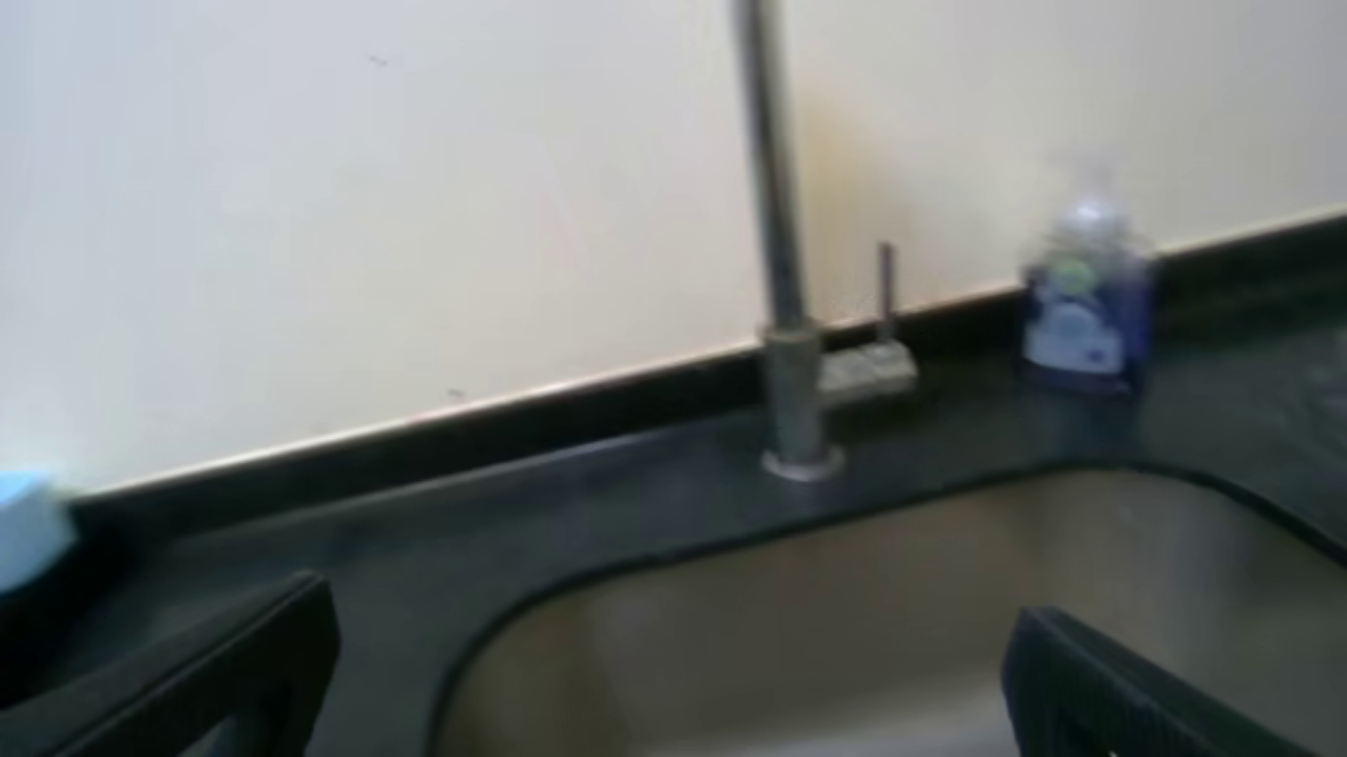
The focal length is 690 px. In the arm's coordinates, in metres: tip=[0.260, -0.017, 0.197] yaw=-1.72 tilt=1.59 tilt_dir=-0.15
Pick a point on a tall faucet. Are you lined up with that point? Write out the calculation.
Tall faucet: at (777, 251)
Spot straight below the gripper: below the picture
Offset right in the picture: about 0.046 m
Offset up in the picture: about 0.314 m
Picture right, in the arm's axes = (cos(yaw), sin(yaw)) = (cos(-1.72), sin(-1.72)) = (-0.149, -0.989)
Picture up, in the arm's axes = (-sin(yaw), cos(yaw)) = (0.989, -0.149)
Move = offset right * picture right + offset up * picture up = 0.046 * (-0.149, -0.989) + 0.314 * (0.989, -0.149) = (0.304, -0.092) m
New position = tip + move = (0.260, -0.017) + (0.304, -0.092) = (0.564, -0.109) m
Length of the move = sqrt(0.304^2 + (-0.092)^2) = 0.318 m
Lined up (within 0.02 m)? 0.318 >= 0.02, so no
